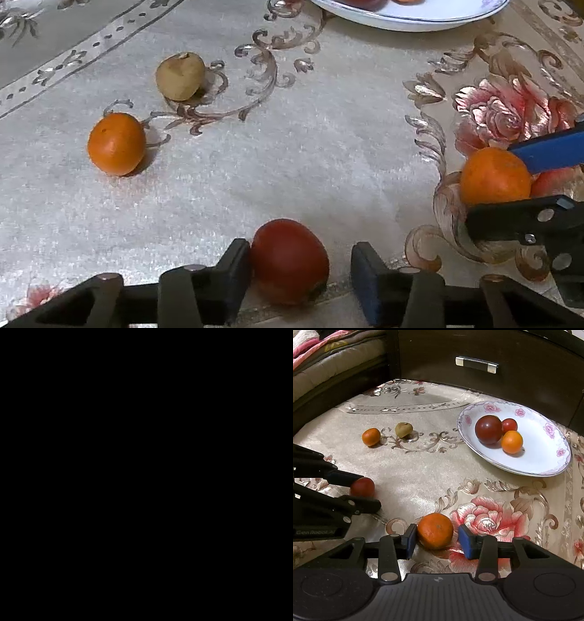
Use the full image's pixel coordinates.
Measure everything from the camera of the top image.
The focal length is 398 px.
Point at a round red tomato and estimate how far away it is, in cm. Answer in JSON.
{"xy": [290, 262], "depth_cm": 13.5}
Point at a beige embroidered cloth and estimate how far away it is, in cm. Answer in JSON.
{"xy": [297, 135], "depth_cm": 20.4}
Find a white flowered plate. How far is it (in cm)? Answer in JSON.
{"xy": [484, 13], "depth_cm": 21.4}
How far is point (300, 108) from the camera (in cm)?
21.5
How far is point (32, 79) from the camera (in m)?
0.224
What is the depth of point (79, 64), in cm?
23.3
